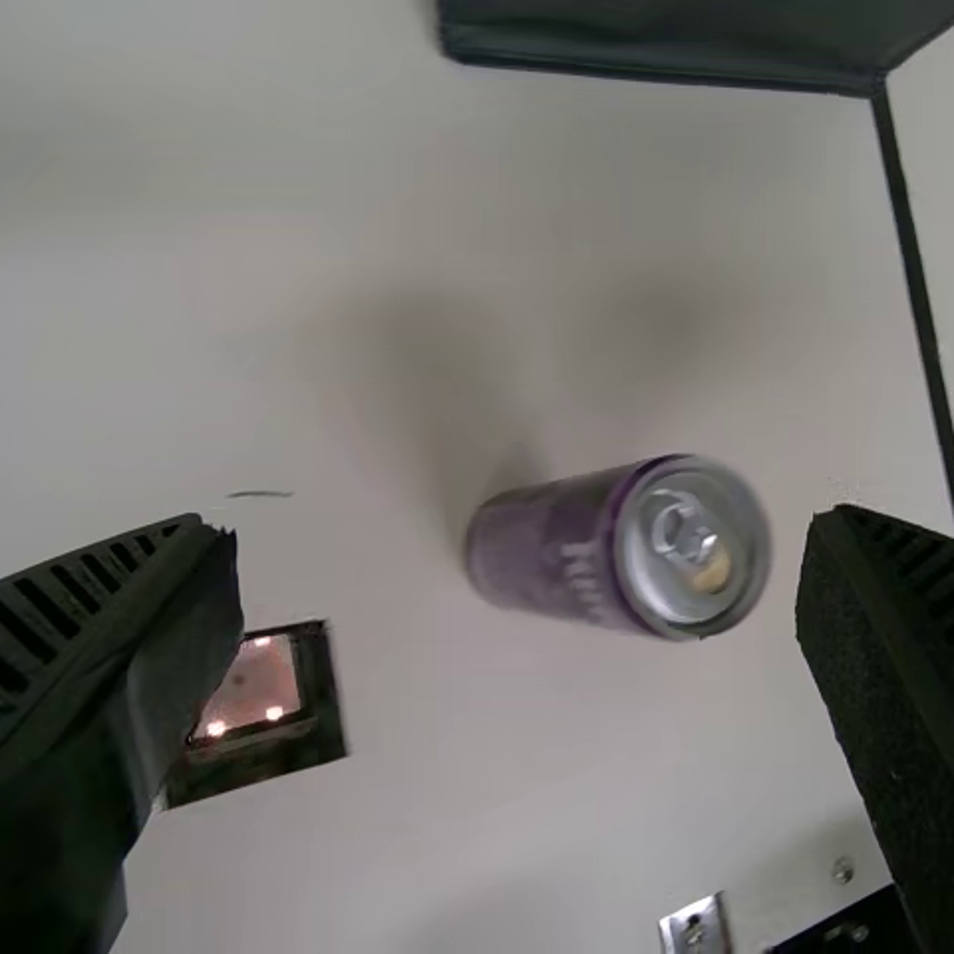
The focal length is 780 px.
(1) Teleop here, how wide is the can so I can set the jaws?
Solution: Best guess: 4.8 centimeters.
